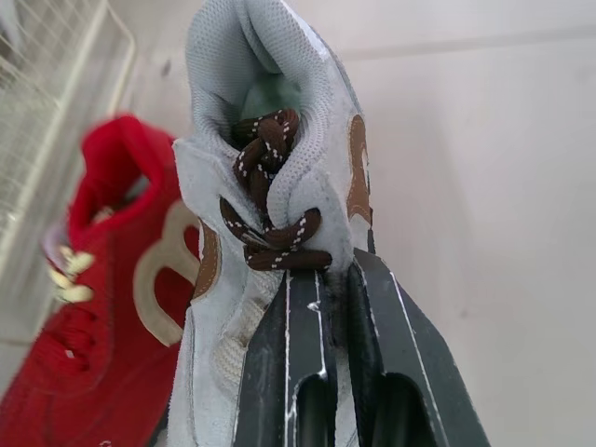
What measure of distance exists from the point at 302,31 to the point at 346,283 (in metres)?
0.063

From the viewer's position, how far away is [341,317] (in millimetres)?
83

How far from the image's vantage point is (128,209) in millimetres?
152

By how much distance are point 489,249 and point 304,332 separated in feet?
0.403

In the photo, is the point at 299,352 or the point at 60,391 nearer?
the point at 299,352

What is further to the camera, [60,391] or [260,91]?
[60,391]

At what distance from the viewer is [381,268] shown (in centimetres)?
8.1

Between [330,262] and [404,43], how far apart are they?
183mm

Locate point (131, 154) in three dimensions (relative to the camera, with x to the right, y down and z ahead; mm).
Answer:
(-72, -31, 158)

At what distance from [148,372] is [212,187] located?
0.105 metres

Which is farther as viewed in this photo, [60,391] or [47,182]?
[47,182]

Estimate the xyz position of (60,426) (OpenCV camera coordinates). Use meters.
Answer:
(-0.093, 0.079, 0.142)

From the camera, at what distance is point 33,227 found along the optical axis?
24.2 centimetres

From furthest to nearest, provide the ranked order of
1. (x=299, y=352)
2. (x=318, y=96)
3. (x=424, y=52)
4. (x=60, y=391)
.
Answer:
(x=424, y=52)
(x=60, y=391)
(x=318, y=96)
(x=299, y=352)

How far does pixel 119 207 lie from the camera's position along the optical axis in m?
0.166

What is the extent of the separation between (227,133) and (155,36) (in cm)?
23.3

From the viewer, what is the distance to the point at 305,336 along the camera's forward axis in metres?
0.065

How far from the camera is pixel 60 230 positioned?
160 millimetres

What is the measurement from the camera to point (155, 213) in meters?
0.156

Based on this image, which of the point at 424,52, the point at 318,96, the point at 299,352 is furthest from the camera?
the point at 424,52

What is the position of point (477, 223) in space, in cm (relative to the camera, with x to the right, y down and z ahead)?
(8.0, -0.1, 16.2)

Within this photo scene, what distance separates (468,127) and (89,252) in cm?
18.1

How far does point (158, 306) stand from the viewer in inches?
6.23
